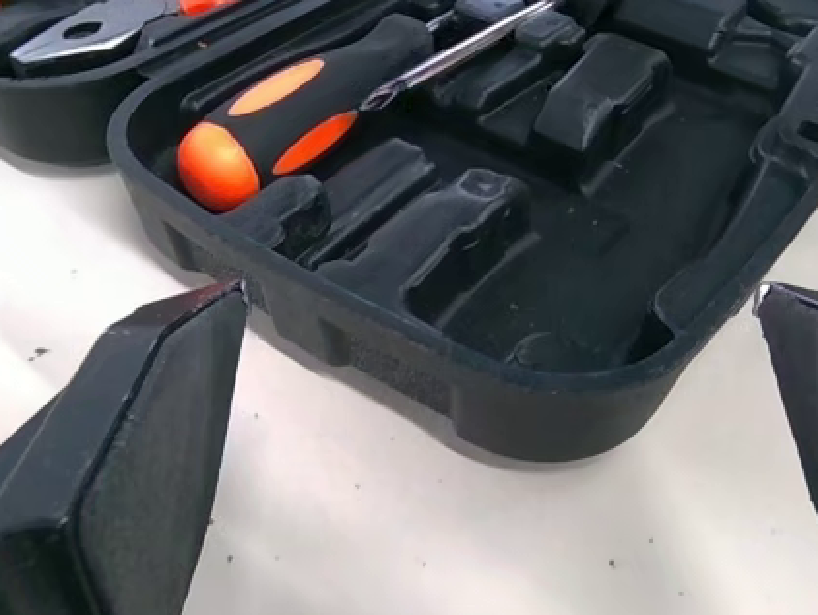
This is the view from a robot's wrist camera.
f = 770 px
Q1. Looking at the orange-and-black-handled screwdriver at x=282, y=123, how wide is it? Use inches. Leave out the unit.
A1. 0.9

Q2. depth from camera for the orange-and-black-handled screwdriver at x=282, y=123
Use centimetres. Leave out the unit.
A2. 18.3

